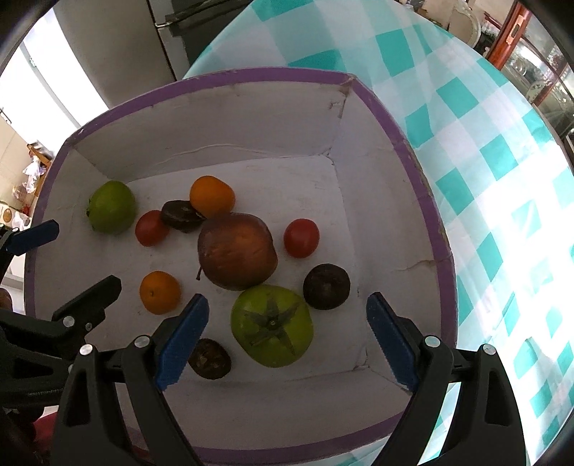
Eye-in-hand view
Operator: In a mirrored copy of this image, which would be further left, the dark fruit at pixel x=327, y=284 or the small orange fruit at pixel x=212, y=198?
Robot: The dark fruit.
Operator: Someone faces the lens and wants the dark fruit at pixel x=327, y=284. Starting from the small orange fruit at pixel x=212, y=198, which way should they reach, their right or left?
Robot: Left.
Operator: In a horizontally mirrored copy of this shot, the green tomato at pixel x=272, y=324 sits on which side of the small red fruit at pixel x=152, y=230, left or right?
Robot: Left.
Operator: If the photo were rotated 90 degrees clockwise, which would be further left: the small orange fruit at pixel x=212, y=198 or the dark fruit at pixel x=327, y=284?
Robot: The dark fruit.
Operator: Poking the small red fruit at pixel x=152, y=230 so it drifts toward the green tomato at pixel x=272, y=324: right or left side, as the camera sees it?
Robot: Left.
